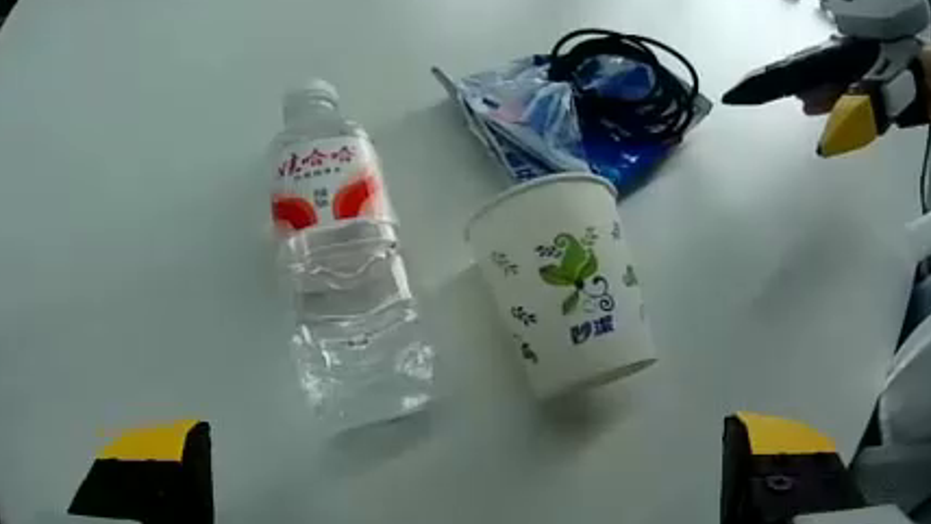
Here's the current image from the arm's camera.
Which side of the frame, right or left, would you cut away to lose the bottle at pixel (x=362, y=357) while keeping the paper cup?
Left.

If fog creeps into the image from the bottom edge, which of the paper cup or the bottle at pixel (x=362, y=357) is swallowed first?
The bottle.

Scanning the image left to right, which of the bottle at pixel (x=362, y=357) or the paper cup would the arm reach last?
The paper cup.

